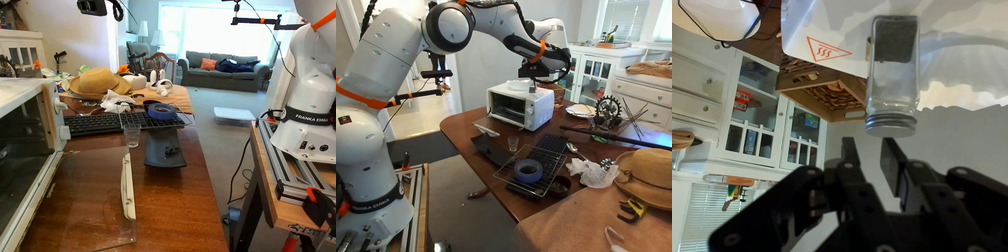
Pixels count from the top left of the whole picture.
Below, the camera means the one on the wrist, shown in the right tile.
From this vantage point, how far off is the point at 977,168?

In camera coordinates, the point at 977,168 has a depth of 162.0 cm.

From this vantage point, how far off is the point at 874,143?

In camera coordinates, the point at 874,143 has a depth of 216.6 cm.

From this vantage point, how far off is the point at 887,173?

In camera coordinates, the point at 887,173 has a depth of 15.7 cm.

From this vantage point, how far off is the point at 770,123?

In camera coordinates, the point at 770,123 has a depth of 202.9 cm.

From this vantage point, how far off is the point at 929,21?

In camera coordinates, the point at 929,21 has a depth of 24.2 cm.

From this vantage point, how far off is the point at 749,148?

In camera coordinates, the point at 749,148 has a depth of 184.8 cm.

